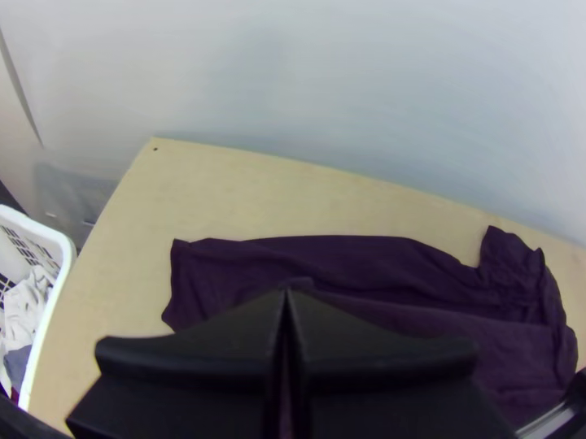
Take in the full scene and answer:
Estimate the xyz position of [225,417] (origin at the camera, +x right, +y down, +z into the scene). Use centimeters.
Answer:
(-1.0, 2.9, 3.3)

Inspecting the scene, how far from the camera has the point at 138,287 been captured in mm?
274

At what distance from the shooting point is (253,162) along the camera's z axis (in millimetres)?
396

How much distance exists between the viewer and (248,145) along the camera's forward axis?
42.1 cm

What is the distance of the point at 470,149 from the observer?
0.361 meters

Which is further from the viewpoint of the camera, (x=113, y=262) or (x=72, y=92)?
(x=72, y=92)

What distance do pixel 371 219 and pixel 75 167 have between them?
2.115 feet

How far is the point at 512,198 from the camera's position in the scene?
41.3cm

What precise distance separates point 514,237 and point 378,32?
0.340 meters

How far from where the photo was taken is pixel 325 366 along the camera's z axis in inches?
1.53

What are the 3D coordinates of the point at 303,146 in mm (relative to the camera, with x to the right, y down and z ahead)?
(17, -109, 410)

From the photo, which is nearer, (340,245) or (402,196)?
(340,245)

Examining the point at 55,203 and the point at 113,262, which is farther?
the point at 55,203

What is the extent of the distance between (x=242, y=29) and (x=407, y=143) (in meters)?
0.272

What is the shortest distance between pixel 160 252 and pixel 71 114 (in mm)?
372

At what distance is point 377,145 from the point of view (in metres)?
0.390

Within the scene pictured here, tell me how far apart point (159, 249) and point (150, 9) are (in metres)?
0.308

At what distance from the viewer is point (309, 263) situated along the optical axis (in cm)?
30.9

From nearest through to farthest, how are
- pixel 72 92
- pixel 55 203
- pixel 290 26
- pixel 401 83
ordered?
pixel 290 26, pixel 401 83, pixel 72 92, pixel 55 203

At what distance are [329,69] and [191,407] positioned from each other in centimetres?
35.4

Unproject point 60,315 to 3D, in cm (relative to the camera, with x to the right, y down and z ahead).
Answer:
(-27.6, 11.4, 23.4)

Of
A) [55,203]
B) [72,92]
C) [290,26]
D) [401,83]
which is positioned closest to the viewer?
[290,26]

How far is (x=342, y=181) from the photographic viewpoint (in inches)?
15.54
